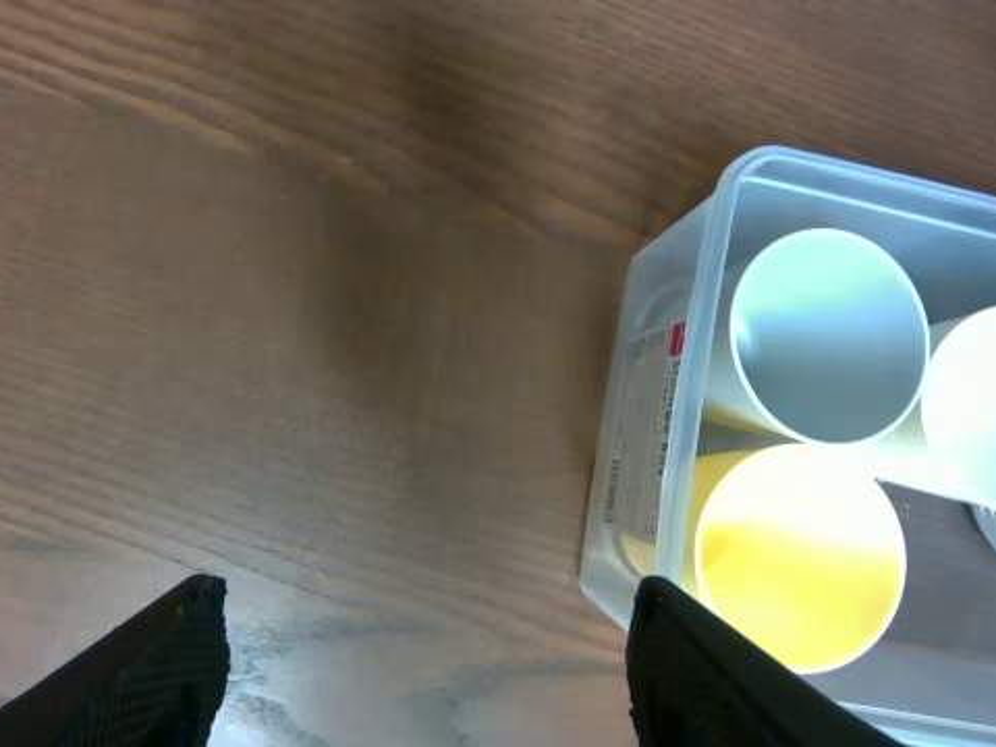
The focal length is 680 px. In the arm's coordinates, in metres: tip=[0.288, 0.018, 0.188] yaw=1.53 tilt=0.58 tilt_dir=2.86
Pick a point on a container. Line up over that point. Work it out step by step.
Container: pixel (963, 681)
Where the gripper would land: (343, 502)
Gap right in the picture ≈ 0.300 m
Gap up in the picture ≈ -0.087 m
Picture right, in the arm's axes = (cos(yaw), sin(yaw)) = (cos(1.53), sin(1.53)) = (0.041, 0.999)
Picture up, in the arm's axes = (-sin(yaw), cos(yaw)) = (-0.999, 0.041)
Move = gap right × picture right + gap up × picture up = 0.300 × (0.041, 0.999) + (-0.087) × (-0.999, 0.041) = (0.099, 0.296) m
Goal = tip + move = (0.288, 0.018) + (0.099, 0.296) = (0.387, 0.314) m
Length of the move = √(0.099² + 0.296²) = 0.312 m
Lined up before moving (within 0.02 m)? 0.312 ≥ 0.02, so no
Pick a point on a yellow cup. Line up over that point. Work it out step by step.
Yellow cup: pixel (797, 530)
Where the gripper would land: (343, 502)
Gap right in the picture ≈ 0.161 m
Gap up in the picture ≈ -0.004 m
Picture right, in the arm's axes = (cos(yaw), sin(yaw)) = (cos(1.53), sin(1.53)) = (0.041, 0.999)
Picture up, in the arm's axes = (-sin(yaw), cos(yaw)) = (-0.999, 0.041)
Move = gap right × picture right + gap up × picture up = 0.161 × (0.041, 0.999) + (-0.004) × (-0.999, 0.041) = (0.011, 0.161) m
Goal = tip + move = (0.288, 0.018) + (0.011, 0.161) = (0.299, 0.179) m
Length of the move = √(0.011² + 0.161²) = 0.161 m
Lined up before moving (within 0.02 m)? 0.161 ≥ 0.02, so no
